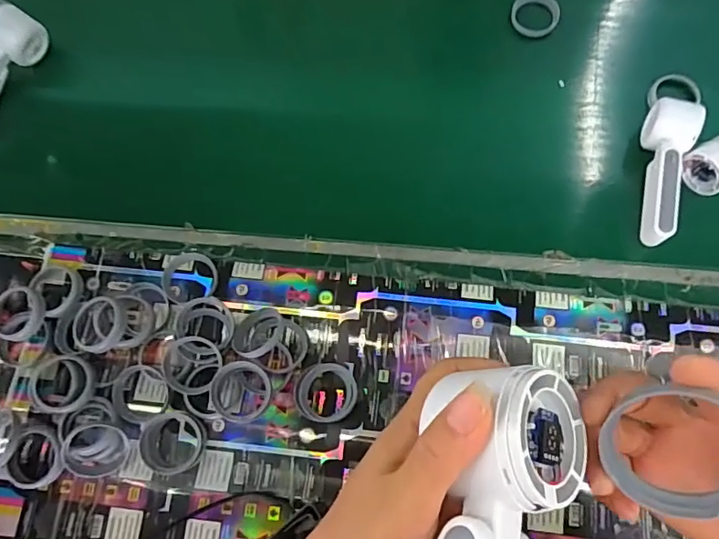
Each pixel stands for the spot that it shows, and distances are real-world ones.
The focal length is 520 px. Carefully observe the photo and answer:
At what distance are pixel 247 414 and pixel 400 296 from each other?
0.203m

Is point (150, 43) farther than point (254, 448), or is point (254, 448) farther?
point (150, 43)

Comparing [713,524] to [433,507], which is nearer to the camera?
[433,507]

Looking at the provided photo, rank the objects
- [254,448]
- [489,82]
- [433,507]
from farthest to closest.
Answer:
[489,82] → [254,448] → [433,507]

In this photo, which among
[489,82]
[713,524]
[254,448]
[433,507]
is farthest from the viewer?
[489,82]

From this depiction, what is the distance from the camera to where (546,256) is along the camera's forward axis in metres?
0.575

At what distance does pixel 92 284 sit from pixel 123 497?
231 mm

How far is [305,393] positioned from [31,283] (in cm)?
32.7

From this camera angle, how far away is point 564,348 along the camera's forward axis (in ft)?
1.762

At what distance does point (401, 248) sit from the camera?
59.3 centimetres

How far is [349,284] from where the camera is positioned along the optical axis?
22.40 inches

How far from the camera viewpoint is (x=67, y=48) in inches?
28.57

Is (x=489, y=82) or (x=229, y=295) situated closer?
(x=229, y=295)

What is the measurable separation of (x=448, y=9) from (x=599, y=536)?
668 millimetres

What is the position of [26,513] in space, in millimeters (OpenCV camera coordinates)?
(-341, 253, 533)

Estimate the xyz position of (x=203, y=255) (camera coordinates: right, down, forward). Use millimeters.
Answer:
(-176, -14, 593)

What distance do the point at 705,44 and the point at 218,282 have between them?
717 mm

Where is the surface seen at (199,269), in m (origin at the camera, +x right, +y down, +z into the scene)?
(-0.179, 0.001, 0.588)

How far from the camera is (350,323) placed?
0.559m

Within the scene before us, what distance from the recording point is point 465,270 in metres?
0.568

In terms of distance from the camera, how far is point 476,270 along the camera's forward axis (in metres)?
0.568

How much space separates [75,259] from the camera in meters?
0.600

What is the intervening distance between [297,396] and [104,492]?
22.1cm
